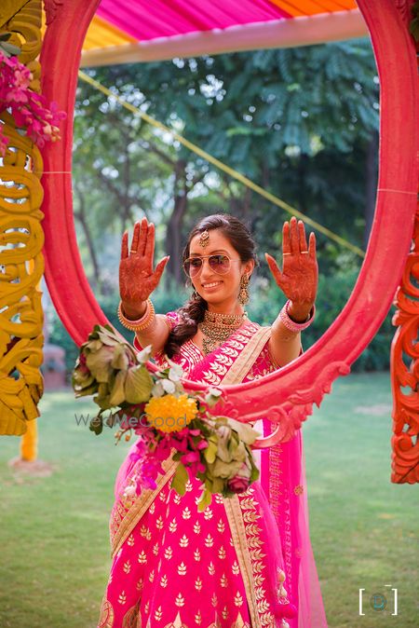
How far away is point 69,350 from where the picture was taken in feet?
33.3

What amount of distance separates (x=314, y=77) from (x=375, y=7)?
761 cm

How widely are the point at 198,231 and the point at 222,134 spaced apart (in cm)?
802

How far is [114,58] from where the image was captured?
463 cm

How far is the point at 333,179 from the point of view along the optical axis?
11891mm

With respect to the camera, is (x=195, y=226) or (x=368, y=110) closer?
(x=195, y=226)

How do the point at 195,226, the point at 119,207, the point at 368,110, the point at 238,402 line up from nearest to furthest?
the point at 238,402 < the point at 195,226 < the point at 368,110 < the point at 119,207

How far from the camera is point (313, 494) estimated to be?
516 centimetres

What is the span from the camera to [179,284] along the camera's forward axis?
12.5 m

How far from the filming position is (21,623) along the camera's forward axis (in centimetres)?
318

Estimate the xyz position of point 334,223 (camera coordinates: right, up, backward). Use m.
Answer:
(2.00, 1.45, -12.14)

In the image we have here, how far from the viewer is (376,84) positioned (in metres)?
10.5

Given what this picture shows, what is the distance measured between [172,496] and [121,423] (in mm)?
398

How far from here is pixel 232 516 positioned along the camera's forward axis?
237 cm

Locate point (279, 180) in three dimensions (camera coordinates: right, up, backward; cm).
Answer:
(110, 210, -1191)

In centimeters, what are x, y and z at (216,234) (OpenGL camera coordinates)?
(2, 27, -259)

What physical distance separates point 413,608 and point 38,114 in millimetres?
2581

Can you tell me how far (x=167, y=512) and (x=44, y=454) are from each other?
4020mm

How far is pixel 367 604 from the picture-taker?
11.2 feet

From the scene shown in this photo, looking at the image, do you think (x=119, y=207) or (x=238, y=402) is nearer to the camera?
(x=238, y=402)

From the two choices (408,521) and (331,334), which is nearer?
(331,334)

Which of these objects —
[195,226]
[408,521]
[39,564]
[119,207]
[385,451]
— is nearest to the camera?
[195,226]

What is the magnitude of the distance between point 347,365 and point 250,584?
2.45ft
